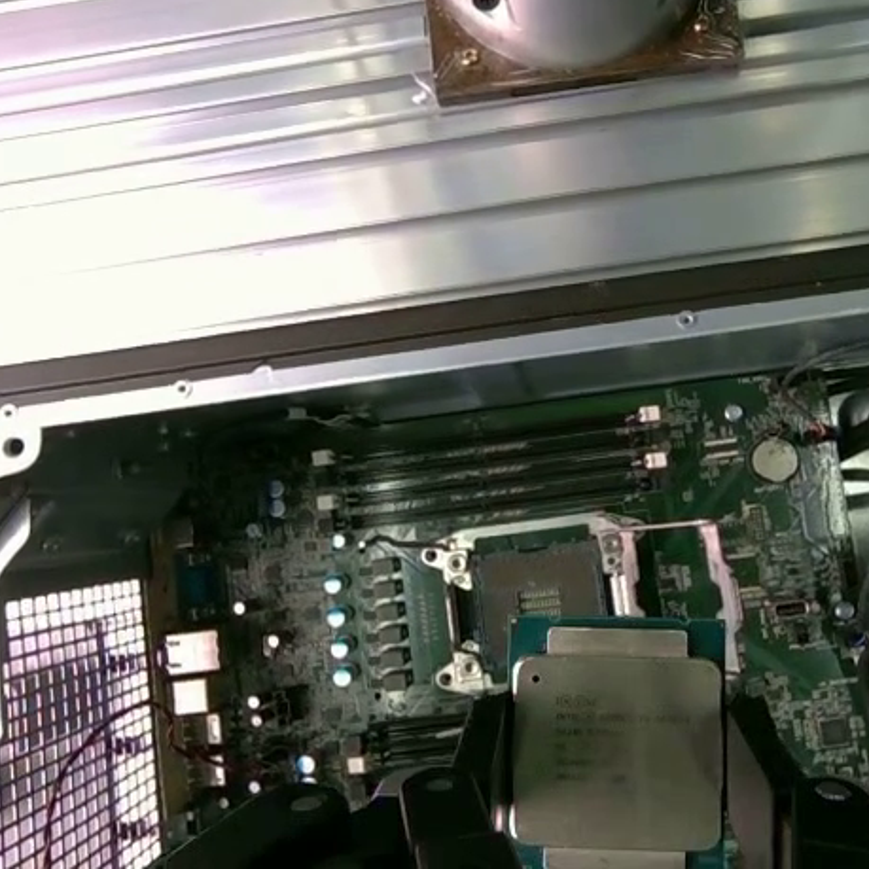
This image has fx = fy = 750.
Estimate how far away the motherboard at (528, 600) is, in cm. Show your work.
True size ≈ 29.7 cm
Edge pixels: (186, 625), (851, 578)
Size in pixels = sqrt((851 - 186)^2 + (625 - 578)^2) = 667 px
Distance = focal length * true size / size in pixels = 750 * 29.7 / 667 = 33.4 cm
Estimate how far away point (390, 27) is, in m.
0.394
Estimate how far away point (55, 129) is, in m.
0.396
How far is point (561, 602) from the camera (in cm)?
33.7
